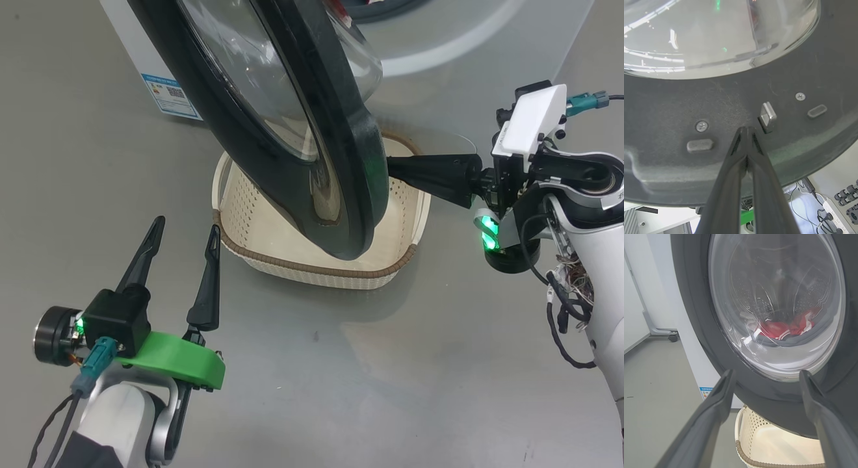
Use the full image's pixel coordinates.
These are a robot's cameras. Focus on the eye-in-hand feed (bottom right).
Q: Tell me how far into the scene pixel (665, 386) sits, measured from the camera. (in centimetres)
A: 75 cm.
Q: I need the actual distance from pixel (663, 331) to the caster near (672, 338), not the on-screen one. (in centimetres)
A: 11 cm.
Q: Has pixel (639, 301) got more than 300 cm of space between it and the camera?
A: No.
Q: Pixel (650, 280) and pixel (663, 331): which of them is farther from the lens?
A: Pixel (663, 331).
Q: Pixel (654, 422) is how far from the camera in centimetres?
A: 60 cm.
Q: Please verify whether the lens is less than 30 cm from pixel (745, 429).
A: No.
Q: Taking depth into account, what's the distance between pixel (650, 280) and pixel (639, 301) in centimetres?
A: 17 cm.
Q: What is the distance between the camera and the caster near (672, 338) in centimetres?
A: 111 cm.
